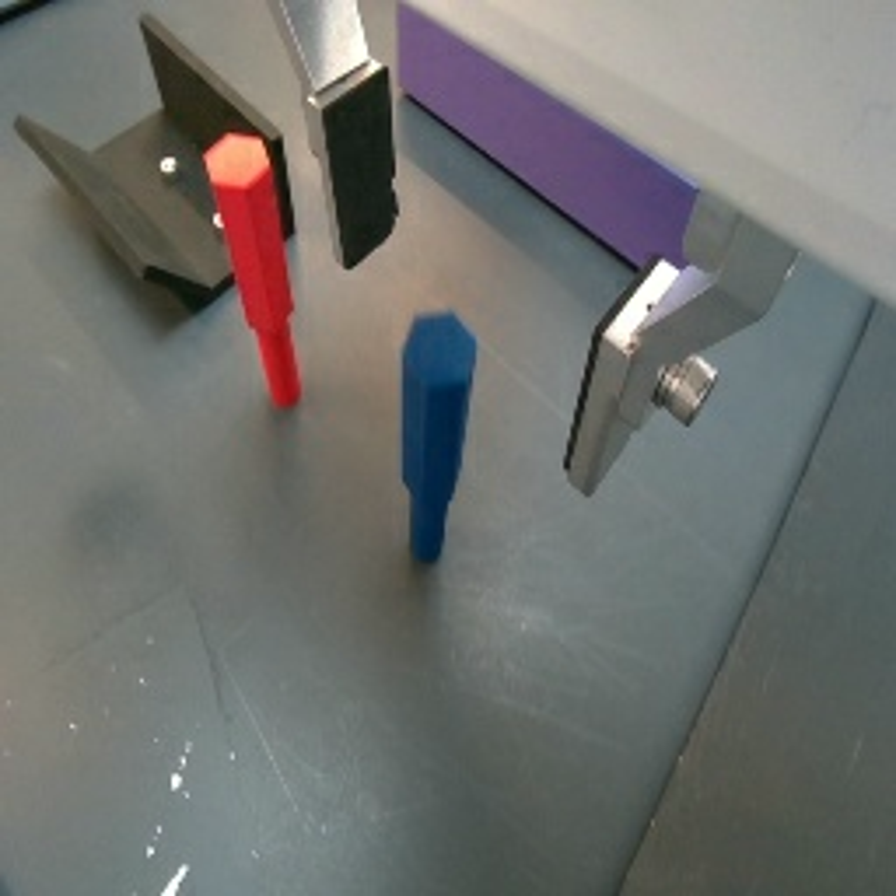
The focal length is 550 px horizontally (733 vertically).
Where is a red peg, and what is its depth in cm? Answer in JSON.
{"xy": [239, 166], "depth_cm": 18.6}
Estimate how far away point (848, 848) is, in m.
0.157
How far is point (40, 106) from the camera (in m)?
0.351
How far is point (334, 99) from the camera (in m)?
0.139
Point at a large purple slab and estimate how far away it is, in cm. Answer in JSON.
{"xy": [624, 197], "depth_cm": 29.8}
